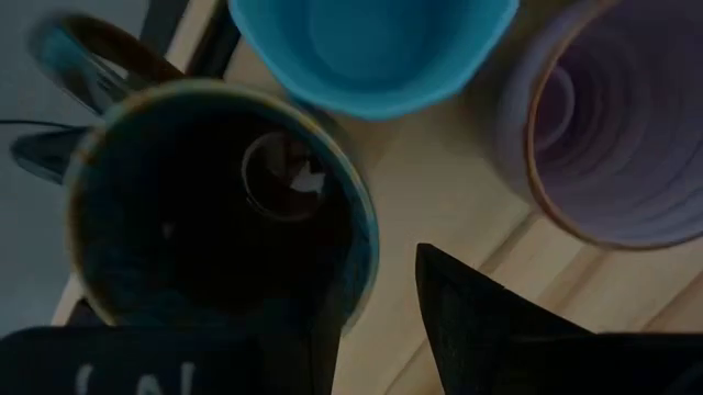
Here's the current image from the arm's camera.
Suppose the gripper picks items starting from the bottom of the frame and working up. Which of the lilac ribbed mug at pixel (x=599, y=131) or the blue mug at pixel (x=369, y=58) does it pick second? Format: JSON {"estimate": "the blue mug"}
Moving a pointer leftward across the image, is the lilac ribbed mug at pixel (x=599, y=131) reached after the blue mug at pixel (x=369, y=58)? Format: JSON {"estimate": "no"}
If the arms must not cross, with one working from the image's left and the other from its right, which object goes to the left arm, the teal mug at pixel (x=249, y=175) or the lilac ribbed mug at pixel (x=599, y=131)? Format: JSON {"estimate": "the teal mug"}
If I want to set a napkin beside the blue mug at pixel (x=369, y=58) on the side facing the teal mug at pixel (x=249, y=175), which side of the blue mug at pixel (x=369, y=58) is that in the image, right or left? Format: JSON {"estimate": "left"}
